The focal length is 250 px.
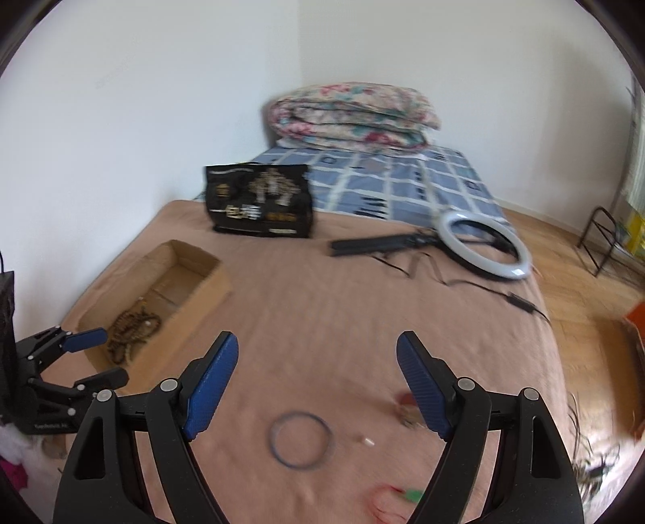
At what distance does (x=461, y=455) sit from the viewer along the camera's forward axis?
41 millimetres

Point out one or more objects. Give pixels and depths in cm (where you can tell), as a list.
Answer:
- wooden floor (597, 290)
- thin dark ring (302, 439)
- folded floral quilt (355, 117): 90.4 cm
- ring light (482, 246)

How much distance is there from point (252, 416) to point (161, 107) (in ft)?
2.481

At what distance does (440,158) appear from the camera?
103.0cm

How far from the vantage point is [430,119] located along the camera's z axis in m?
0.795

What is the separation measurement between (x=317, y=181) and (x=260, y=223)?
1.073 ft

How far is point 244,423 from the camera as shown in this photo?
0.238 meters

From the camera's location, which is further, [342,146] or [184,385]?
[342,146]

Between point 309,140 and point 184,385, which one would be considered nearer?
point 184,385

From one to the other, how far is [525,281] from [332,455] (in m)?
0.490

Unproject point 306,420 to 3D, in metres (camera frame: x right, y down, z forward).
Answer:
(-0.012, 0.173, 0.244)

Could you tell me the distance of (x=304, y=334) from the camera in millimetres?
334

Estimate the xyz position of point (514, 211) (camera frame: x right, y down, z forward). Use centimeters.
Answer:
(136.5, -39.0, 128.3)

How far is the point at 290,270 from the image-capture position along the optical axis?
432mm

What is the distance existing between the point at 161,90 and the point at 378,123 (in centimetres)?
82.3

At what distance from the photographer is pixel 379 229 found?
50.9cm

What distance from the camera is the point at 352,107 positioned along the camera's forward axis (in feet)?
2.843

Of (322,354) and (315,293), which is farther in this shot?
(315,293)
